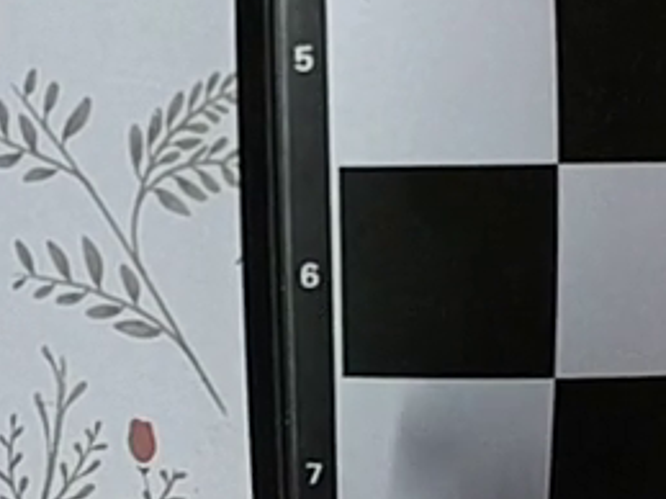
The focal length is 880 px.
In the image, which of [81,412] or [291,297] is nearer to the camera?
[291,297]

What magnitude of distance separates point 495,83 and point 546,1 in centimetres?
1.4

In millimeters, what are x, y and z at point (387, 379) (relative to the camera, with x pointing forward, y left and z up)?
(130, -8, -19)

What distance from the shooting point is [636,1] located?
11.5 cm

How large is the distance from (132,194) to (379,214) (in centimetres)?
4.7

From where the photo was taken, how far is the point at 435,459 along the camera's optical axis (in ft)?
0.429

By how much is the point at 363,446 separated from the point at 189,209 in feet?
0.162

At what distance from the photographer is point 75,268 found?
0.152m

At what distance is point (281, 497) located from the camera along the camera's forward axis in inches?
5.35

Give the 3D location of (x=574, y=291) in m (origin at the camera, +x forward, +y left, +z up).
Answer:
(0.123, -0.035, -0.006)

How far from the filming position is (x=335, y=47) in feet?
0.404

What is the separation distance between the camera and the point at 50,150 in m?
0.150

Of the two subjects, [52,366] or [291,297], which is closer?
[291,297]

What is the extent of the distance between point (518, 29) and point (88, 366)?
9.5 centimetres

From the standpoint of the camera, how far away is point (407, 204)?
0.411 ft

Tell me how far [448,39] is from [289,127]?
0.026 m

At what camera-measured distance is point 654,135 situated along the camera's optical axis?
0.118m

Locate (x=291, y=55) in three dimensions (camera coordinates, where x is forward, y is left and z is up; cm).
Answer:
(12.5, 0.6, 2.8)

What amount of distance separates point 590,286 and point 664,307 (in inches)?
0.46

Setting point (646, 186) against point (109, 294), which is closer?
point (646, 186)

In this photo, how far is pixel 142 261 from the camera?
0.150 metres
